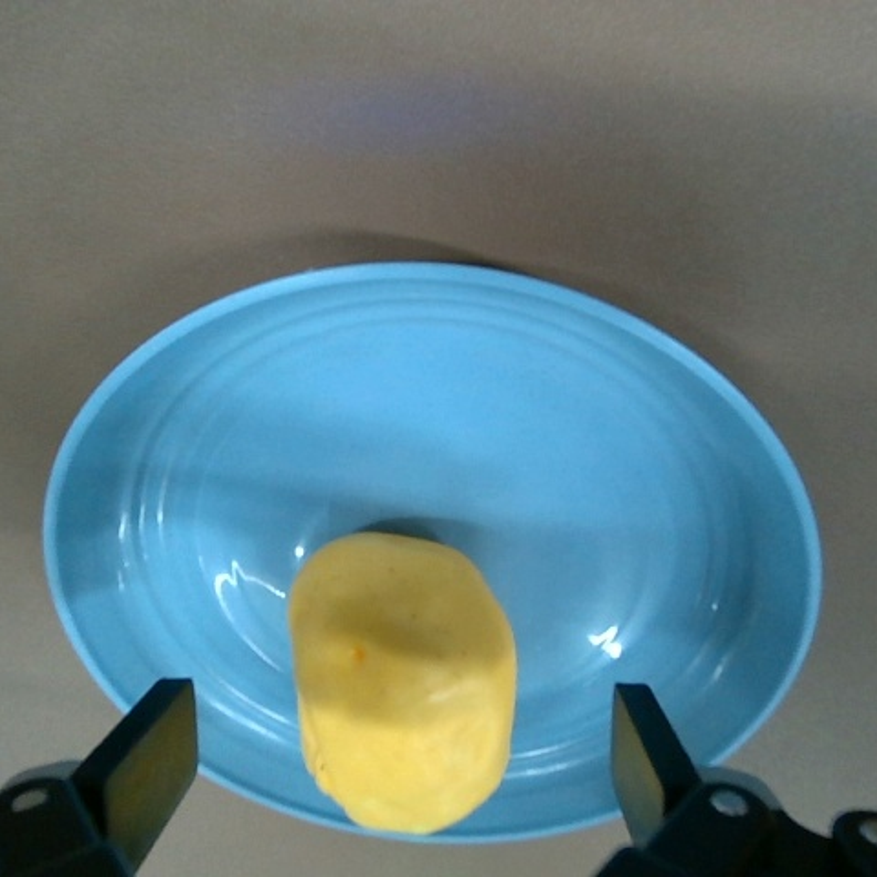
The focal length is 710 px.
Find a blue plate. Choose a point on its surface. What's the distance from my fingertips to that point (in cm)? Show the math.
Where the fingertips would meet: at (411, 698), depth ≈ 16.4 cm
Blue plate: at (496, 412), depth ≈ 17.0 cm
Ahead = object depth - fingertip depth = 17.0 - 16.4 = 0.6 cm
Right of the fingertips ≈ 2.0 cm
Down from the fingertips ≈ -6.7 cm
Straight-line distance = √(ahead² + right² + down²) = √(0.6² + 2.0² + (-6.7)²) = 7.0 cm
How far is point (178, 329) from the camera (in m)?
0.142
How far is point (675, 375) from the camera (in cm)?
15.2
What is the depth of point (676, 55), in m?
0.136
